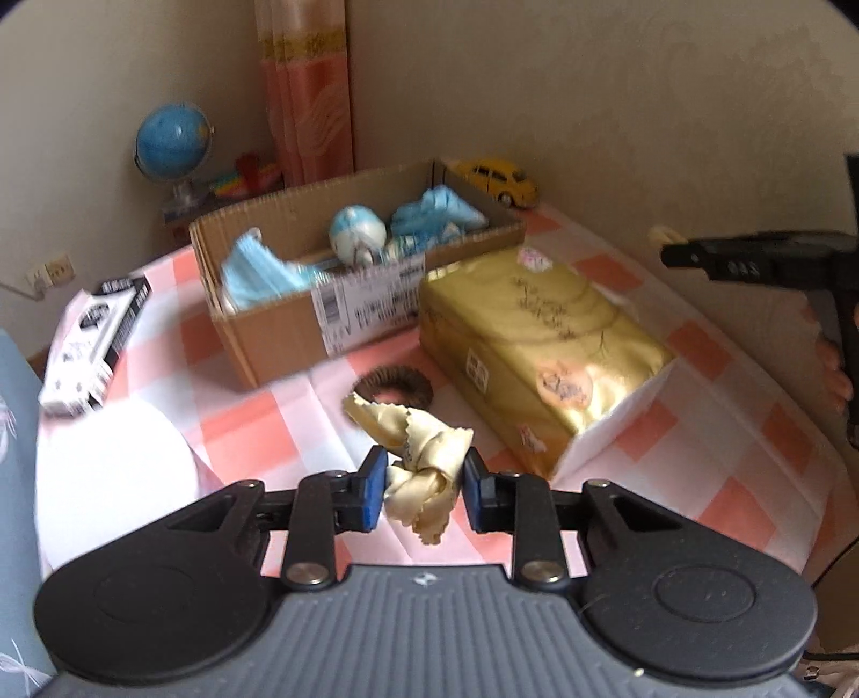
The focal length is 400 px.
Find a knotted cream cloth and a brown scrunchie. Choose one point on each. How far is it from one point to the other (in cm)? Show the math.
Knotted cream cloth: pixel (422, 486), depth ≈ 12.9 cm
Brown scrunchie: pixel (403, 379), depth ≈ 24.7 cm
Gap in the image plane ≈ 3.3 cm
Depth gap = 24.7 - 12.9 = 11.8 cm
Total distance = √(gap in the image plane² + depth gap²) = √(3.3² + 11.8²) = 12.3 cm
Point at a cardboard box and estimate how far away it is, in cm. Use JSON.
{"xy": [273, 340], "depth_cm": 22.6}
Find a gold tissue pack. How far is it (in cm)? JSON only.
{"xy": [550, 362], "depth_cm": 19.1}
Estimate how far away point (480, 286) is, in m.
0.23
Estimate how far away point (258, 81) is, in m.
0.86
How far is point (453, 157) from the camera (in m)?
0.56
